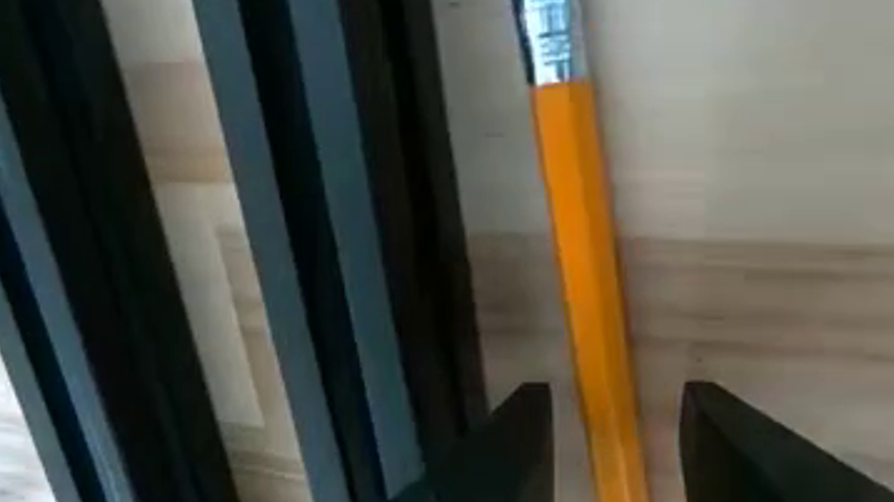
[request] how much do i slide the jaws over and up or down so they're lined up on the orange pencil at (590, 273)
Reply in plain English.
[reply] The lateral and vertical move bringing the gripper in line with the orange pencil at (590, 273) is 5 millimeters left and 21 millimeters up.
